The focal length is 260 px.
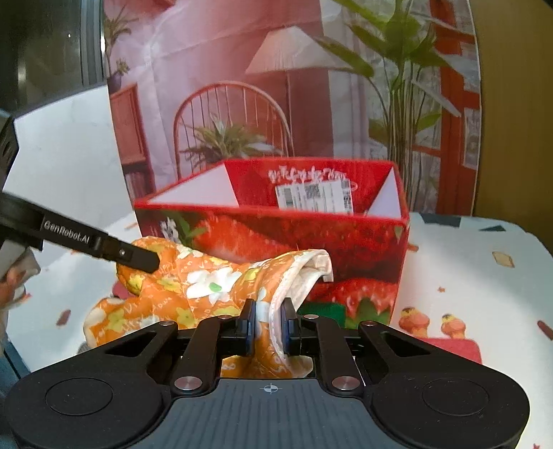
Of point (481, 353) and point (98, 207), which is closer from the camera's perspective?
point (481, 353)

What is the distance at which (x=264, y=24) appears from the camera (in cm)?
58.1

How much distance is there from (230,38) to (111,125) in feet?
2.563

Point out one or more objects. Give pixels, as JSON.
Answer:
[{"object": "white-lined cuff", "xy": [309, 269]}]

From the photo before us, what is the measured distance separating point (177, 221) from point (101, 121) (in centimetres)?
113.9

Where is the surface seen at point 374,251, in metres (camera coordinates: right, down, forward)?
(0.082, 0.021, 0.213)

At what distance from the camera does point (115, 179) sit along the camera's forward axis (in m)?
1.127

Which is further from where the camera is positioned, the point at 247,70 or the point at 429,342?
the point at 247,70

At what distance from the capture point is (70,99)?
34.77 inches

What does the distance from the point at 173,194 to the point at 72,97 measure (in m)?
1.113

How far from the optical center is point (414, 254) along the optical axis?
1.255 ft

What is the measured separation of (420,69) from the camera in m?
0.500

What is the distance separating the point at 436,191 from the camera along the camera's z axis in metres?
0.607

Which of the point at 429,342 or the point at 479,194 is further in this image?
the point at 479,194

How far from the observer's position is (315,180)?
44.3cm

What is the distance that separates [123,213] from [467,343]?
54.10 inches

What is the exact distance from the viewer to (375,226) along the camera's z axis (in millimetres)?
203

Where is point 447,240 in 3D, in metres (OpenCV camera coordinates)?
(0.307, 0.023, 0.411)
